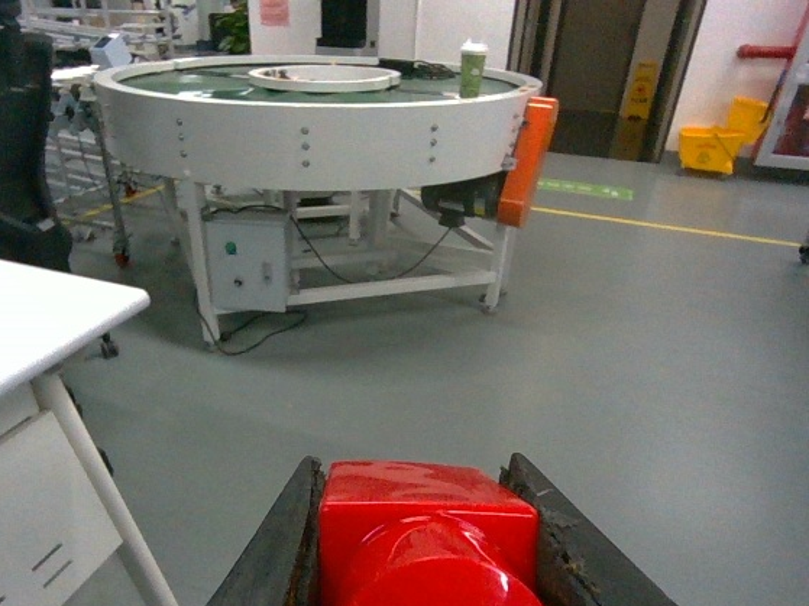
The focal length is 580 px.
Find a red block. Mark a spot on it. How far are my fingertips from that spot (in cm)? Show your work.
Where the fingertips would meet: pixel (405, 492), depth ≈ 10.1 cm
Red block: pixel (440, 586), depth ≈ 6.4 cm
Ahead = object depth − fingertip depth = 6.4 − 10.1 = -3.7 cm
Right of the fingertips ≈ 0.1 cm
Down from the fingertips ≈ 0.2 cm
Distance = √(ahead² + right² + down²) = √((-3.7)² + 0.1² + 0.2²) = 3.7 cm
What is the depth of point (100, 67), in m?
2.735
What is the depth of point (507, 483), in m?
0.101
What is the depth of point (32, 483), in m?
0.787
